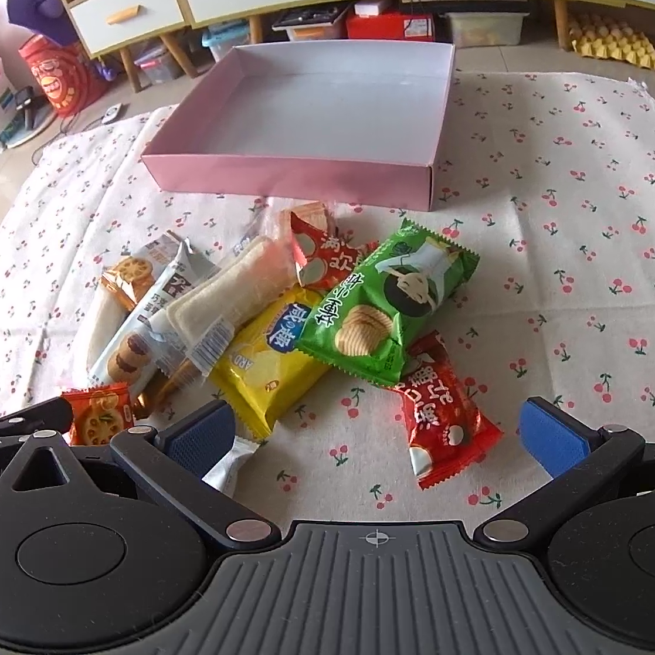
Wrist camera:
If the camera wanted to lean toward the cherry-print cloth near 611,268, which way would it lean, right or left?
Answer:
right
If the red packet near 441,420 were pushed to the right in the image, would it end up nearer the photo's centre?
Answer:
no
